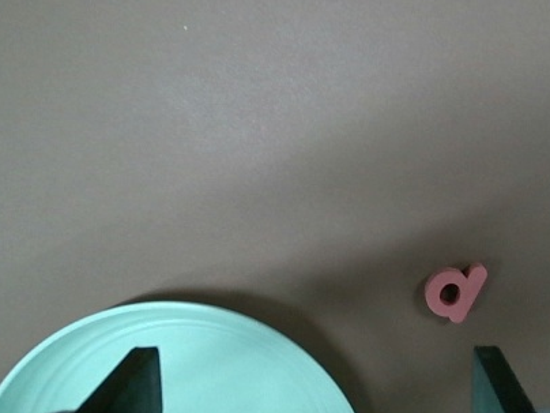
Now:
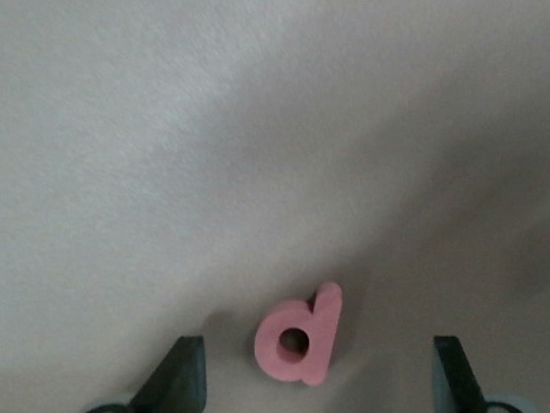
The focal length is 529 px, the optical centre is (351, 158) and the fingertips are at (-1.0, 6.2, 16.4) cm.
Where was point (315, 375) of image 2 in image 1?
[458, 316]
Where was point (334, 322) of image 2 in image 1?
[478, 287]
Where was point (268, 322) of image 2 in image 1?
[438, 276]
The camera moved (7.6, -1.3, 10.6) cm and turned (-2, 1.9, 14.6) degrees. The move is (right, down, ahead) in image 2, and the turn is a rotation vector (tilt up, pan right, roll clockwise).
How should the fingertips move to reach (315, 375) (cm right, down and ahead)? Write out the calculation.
Match in image 1: (458, 316)
Lens distortion: small
Corrected for the turn = (458, 316) rotated by (2, -1.9, -14.6) degrees = (473, 266)
Parallax in x = 473 - 315 = 158 px
Pixels from centre = 473 - 351 = 122 px
Depth = (focal length · move right - pixels from centre · move ahead) / parallax = (529 · 7.6 - 122 · 10.6) / 158 = (4020.4 - 1293.2) / 158 = 2727.2 / 158 = 17.3 cm
Right of the camera = (x - centre x) · depth / focal length = (315 - 351) · 17.3 / 529 = -1.2 cm
Down from the camera = (y - centre y) · depth / focal length = (375 - 158) · 17.3 / 529 = 7.1 cm
Offset = (right, down, depth) - fingertips = (-1.2, 7.1, 17.3) - (-1.0, 6.2, 16.4) = (-0.2, 0.9, 0.9) cm
Between the fingers? maybe
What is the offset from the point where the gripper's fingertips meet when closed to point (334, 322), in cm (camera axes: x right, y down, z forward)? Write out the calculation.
Match in image 1: (478, 287)
Lens distortion: small
Corrected for the turn = (478, 287) rotated by (2, -1.9, -14.6) degrees = (485, 234)
Parallax in x = 485 - 334 = 151 px
Pixels from centre = 485 - 351 = 134 px
Depth = (focal length · move right - pixels from centre · move ahead) / parallax = (529 · 7.6 - 134 · 10.6) / 151 = (4020.4 - 1420.4) / 151 = 2600 / 151 = 17.2 cm
Right of the camera = (x - centre x) · depth / focal length = (334 - 351) · 17.2 / 529 = -0.6 cm
Down from the camera = (y - centre y) · depth / focal length = (322 - 158) · 17.2 / 529 = 5.3 cm
Offset = (right, down, depth) - fingertips = (-0.6, 5.3, 17.2) - (-1.0, 6.2, 16.4) = (0.4, -0.9, 0.8) cm
Between the fingers? maybe
